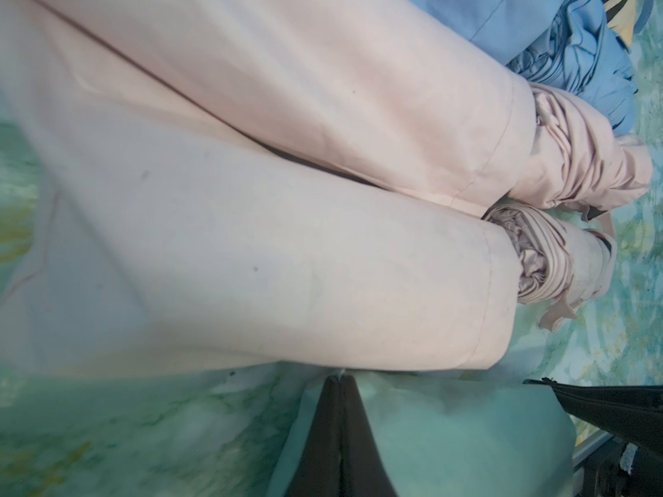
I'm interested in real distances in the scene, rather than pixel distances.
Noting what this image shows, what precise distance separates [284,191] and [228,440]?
92 millimetres

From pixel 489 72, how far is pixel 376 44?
0.055m

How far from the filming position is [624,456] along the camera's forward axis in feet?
1.116

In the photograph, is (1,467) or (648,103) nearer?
(1,467)

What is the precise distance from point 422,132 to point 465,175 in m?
0.032

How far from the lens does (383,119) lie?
0.085m

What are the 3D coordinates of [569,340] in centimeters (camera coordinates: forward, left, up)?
(26.0, -22.0, -8.0)

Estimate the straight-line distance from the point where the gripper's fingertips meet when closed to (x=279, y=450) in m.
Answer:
0.042

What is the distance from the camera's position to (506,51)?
12.5 centimetres

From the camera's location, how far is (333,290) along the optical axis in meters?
0.074

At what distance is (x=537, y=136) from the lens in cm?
13.2

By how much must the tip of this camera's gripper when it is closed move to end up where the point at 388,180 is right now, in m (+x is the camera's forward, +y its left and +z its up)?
(0.002, -0.020, 0.069)

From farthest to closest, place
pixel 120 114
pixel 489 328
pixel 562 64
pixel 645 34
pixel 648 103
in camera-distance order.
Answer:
pixel 648 103, pixel 645 34, pixel 562 64, pixel 489 328, pixel 120 114

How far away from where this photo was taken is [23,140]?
0.234ft

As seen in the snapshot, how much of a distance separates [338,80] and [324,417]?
0.085m

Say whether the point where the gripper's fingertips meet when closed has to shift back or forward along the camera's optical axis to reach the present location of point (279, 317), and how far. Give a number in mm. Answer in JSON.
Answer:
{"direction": "back", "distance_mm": 31}

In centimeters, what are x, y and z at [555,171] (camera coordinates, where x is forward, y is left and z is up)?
(13.9, -11.3, 3.7)

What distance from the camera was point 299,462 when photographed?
6.4 cm

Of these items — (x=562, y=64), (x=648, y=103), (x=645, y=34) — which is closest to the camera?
(x=562, y=64)

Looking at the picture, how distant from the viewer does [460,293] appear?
0.106 m

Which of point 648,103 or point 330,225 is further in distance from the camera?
point 648,103

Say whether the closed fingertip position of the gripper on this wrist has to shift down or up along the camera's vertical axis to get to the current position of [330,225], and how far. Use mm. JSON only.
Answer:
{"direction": "up", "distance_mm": 52}

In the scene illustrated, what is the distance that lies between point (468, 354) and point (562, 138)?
0.110m

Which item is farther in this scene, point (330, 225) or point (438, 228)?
point (438, 228)

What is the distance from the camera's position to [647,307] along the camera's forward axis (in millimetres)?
395

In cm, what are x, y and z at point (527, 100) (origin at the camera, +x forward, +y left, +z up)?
(11.6, -8.4, 6.0)

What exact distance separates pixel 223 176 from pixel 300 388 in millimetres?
92
